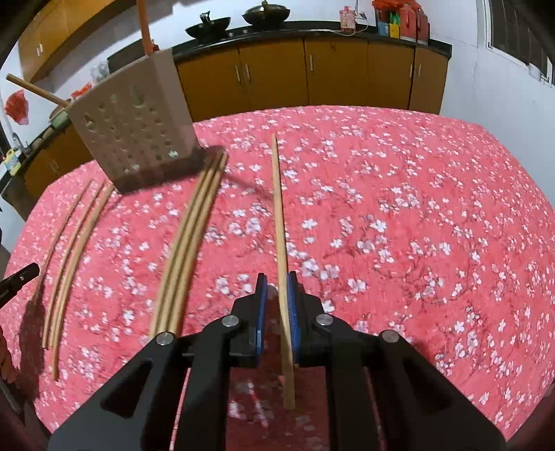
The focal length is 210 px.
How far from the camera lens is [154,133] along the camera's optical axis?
180 millimetres

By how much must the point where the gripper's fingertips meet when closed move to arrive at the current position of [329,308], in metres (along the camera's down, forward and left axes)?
(0.014, -0.008, -0.031)

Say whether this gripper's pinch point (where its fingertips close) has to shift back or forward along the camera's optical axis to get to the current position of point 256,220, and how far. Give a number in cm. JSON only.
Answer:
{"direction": "forward", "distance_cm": 4.2}

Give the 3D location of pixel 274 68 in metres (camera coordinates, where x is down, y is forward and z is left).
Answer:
(-0.925, 1.021, 0.017)

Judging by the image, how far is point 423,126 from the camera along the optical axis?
0.878 ft

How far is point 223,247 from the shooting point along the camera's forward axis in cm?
15.9

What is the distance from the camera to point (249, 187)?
7.85 inches

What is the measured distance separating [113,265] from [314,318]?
187 mm

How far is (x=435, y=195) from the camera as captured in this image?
16.9 cm

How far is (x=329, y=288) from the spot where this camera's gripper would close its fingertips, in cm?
3.2

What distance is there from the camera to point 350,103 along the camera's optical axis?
1.228m

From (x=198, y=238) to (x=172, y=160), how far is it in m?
0.109

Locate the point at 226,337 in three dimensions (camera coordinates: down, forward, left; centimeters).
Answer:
(4.0, 6.7, 1.8)

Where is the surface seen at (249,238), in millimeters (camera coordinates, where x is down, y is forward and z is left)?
(10, 162, 21)

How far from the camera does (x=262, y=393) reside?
93mm

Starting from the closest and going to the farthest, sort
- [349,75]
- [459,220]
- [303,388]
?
[303,388], [459,220], [349,75]

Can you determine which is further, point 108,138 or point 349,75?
point 349,75

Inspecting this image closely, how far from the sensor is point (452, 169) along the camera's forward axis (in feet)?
0.637

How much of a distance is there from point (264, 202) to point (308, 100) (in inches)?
51.45

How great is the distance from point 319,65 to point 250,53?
423 millimetres

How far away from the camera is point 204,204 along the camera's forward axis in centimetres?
18.8

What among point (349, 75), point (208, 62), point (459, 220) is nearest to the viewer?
point (459, 220)

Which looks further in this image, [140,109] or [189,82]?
[189,82]

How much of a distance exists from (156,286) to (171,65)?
0.698ft

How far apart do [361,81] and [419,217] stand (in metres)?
1.394

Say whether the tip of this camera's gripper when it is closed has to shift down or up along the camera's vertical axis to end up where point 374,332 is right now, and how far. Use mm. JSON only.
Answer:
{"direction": "down", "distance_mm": 28}

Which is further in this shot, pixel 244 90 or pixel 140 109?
pixel 244 90
